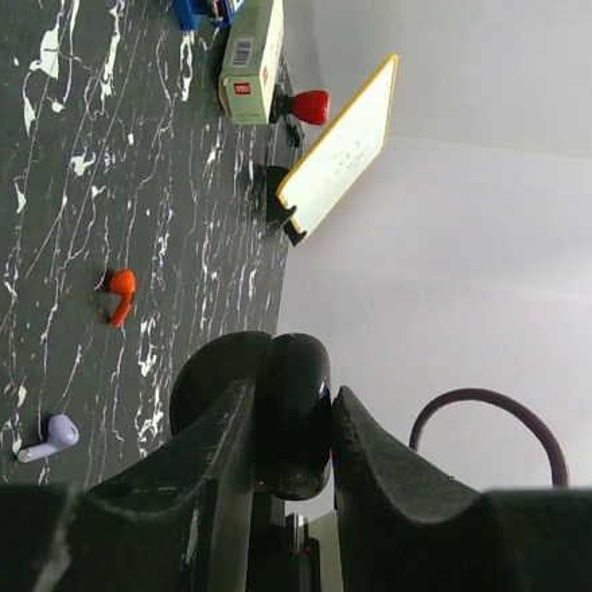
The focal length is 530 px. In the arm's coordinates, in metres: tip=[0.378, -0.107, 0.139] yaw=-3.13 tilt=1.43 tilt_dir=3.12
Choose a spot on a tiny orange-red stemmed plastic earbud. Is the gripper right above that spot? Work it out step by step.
Tiny orange-red stemmed plastic earbud: at (123, 283)
Going straight down, the gripper lands at: (190, 380)
Offset right in the image ≈ 0.104 m (measured in the arm's xy plane; from this camera angle, the point appears left of the landing spot)
Offset up in the image ≈ -0.082 m (measured in the arm's xy plane; from this camera angle, the point appears above the landing spot)
Image right, in the arm's axes = (cos(yaw), sin(yaw)) = (cos(-3.13), sin(-3.13)) = (-1.000, -0.012)
Image up, in the arm's axes = (-sin(yaw), cos(yaw)) = (0.012, -1.000)
Move = offset right × image right + offset up × image up = 0.104 × (-1.000, -0.012) + (-0.082) × (0.012, -1.000) = (-0.105, 0.081) m
Goal = tip + move = (0.378, -0.107) + (-0.105, 0.081) = (0.273, -0.026) m
Distance to move = √((-0.105)² + 0.081²) = 0.133 m
Lined up (within 0.02 m)? 0.133 ≥ 0.02, so no
